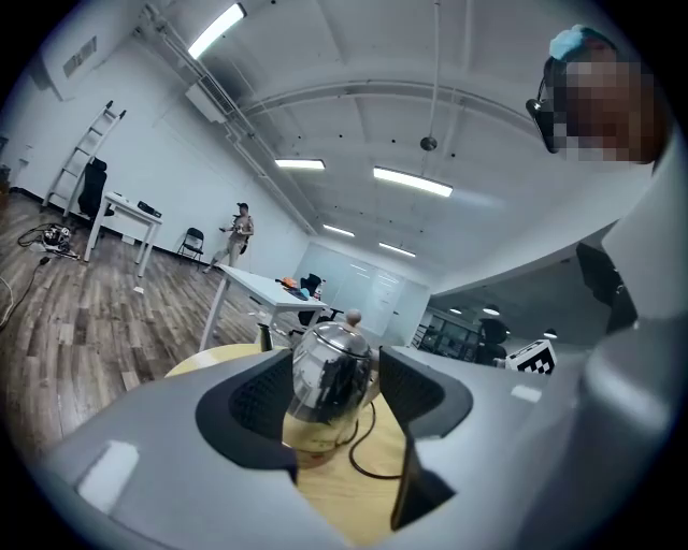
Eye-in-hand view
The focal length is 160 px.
need distance the kettle near (328, 371) to the surface at (271, 199)
Measure in meters. Roughly is fine.

5.4

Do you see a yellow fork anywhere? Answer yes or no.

no

